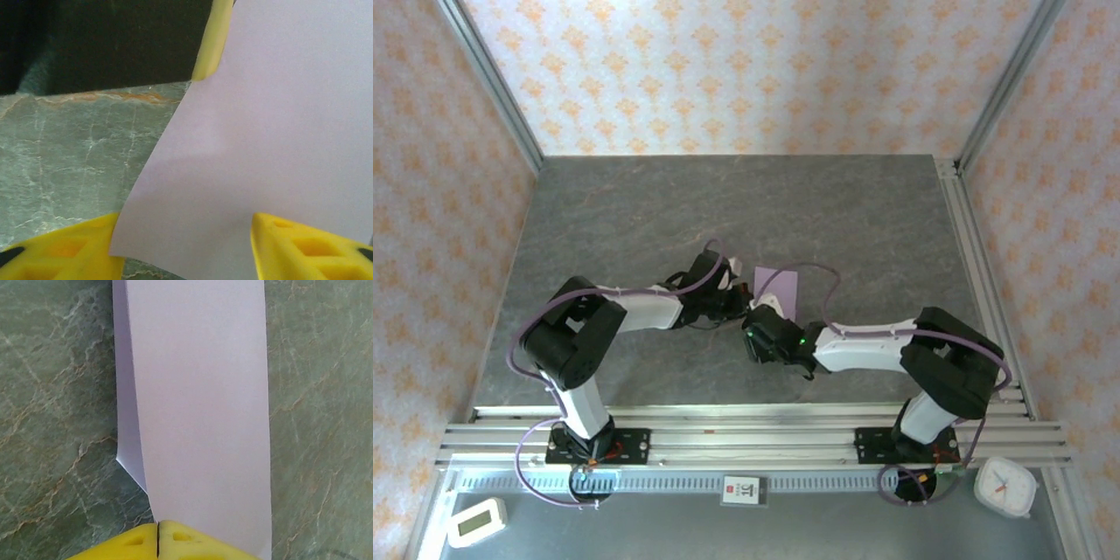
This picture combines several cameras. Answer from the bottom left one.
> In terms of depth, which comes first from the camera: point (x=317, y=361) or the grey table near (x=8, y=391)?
the grey table near (x=8, y=391)
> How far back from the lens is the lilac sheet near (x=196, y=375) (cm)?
13.2 cm
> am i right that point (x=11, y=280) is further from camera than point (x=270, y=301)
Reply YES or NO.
NO
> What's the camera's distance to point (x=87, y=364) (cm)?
9.7 cm
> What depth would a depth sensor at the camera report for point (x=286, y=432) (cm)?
19.7 cm
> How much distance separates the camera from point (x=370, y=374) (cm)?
31.3 cm
